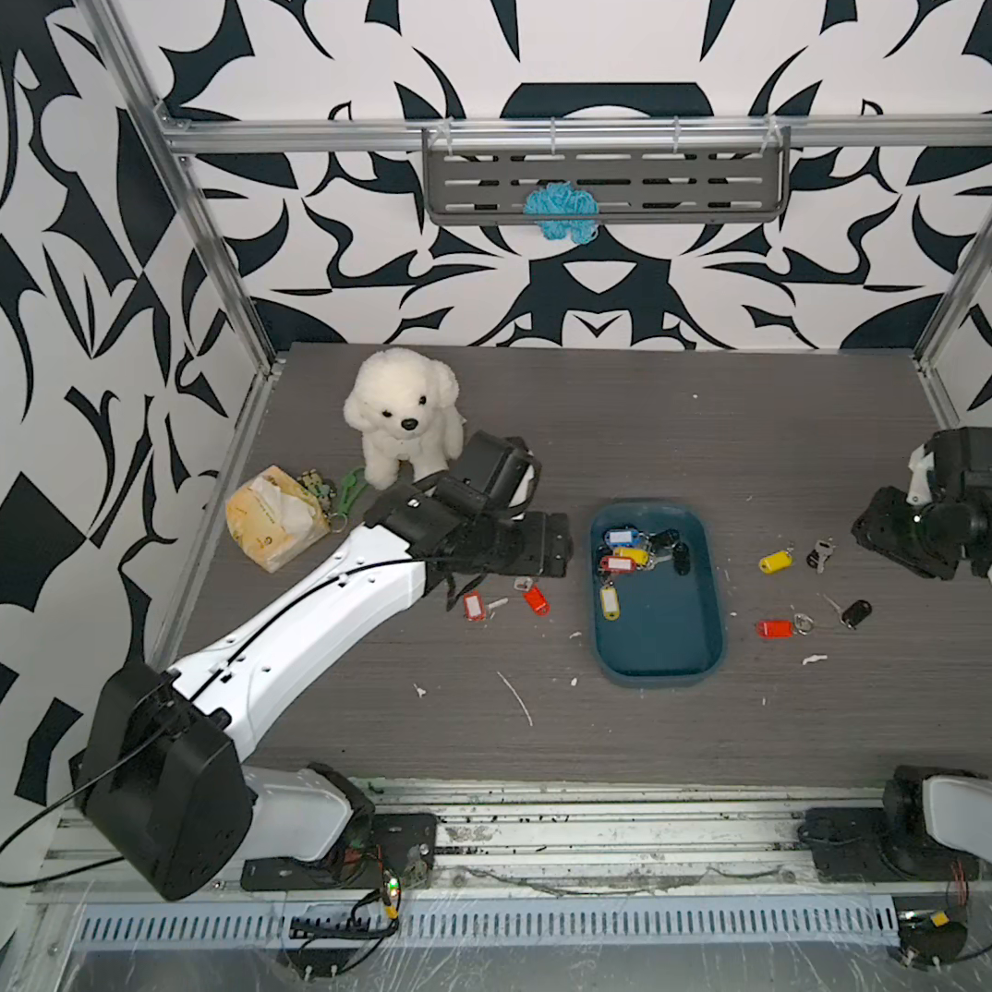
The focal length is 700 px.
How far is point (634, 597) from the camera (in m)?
0.941
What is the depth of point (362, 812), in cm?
65.8
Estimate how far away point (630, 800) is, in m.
0.804
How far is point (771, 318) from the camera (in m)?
1.223
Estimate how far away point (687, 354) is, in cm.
126.1
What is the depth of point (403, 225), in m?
1.063
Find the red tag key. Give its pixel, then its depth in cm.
(803, 625), 91.6 cm
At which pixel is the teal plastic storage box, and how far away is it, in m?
(673, 631), 0.900 m
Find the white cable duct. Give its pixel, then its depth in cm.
(419, 920), 71.7 cm
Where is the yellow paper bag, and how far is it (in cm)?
(274, 516), 95.9 cm
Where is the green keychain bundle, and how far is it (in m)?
(335, 502), 1.027 m
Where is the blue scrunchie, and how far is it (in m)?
(554, 198), 0.920 m
